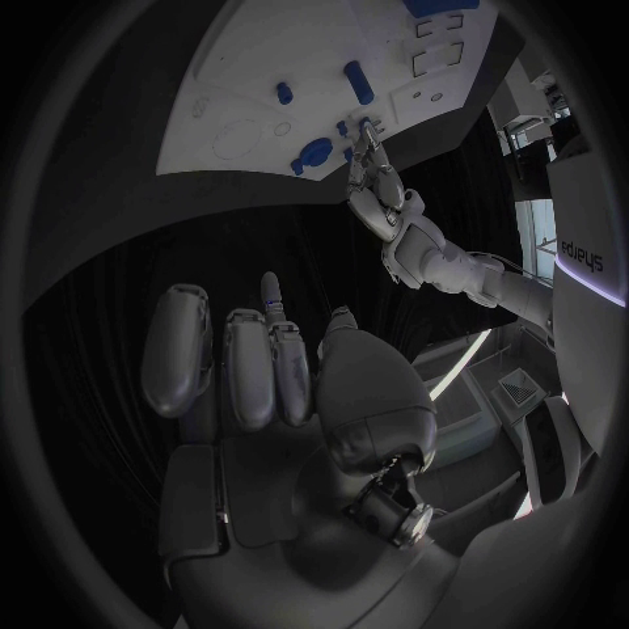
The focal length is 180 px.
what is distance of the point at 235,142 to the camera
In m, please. Approximately 0.163m
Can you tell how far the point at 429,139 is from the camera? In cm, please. Approximately 34.3cm
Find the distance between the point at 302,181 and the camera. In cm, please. Approximately 38.4cm
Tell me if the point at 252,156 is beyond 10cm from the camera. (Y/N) Y
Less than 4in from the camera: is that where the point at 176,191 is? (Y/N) N
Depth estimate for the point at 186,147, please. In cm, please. Approximately 12.5cm
